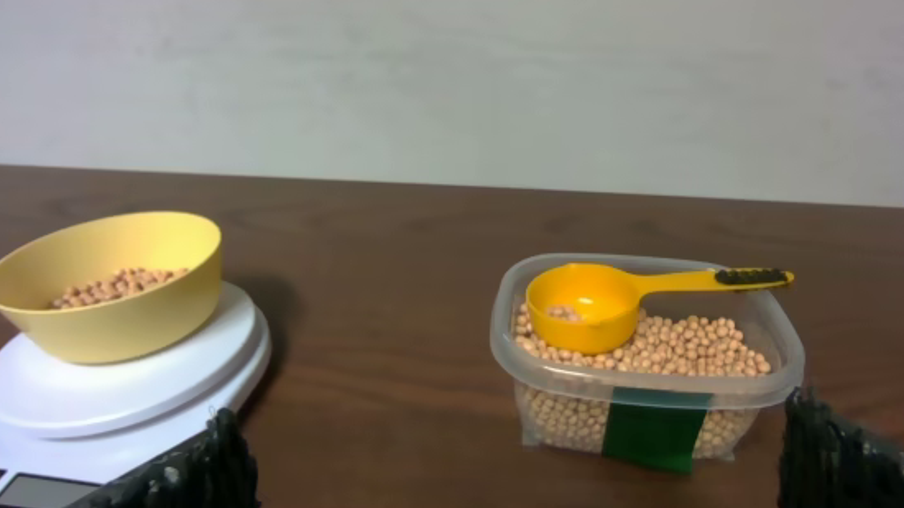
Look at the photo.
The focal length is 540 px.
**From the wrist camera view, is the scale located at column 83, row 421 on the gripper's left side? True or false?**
True.

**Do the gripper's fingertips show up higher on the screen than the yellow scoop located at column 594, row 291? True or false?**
False.

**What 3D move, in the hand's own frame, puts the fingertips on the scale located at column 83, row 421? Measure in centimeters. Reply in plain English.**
The gripper should go 21cm left, 11cm down and 14cm forward.

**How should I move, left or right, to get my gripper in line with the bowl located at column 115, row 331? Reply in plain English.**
left

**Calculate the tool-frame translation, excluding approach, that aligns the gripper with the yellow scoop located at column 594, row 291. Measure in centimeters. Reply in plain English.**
Shift 5cm right and 7cm down.

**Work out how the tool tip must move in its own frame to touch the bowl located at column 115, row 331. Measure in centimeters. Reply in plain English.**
The fingertips will meet the bowl located at column 115, row 331 after a gripper-frame move of 20cm left, 7cm down and 17cm forward.

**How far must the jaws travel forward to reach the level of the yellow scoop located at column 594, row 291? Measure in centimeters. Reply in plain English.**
About 22cm.

